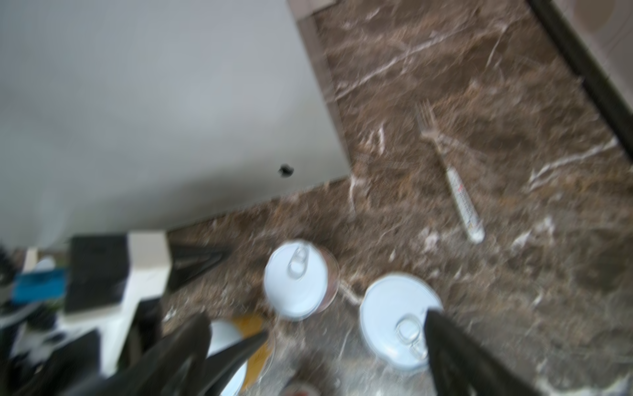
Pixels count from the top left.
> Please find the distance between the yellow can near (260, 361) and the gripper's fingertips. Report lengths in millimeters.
Approximately 226 mm.
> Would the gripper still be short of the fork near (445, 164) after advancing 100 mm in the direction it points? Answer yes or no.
yes
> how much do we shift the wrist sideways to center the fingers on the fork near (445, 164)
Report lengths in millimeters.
Looks like 162 mm right.
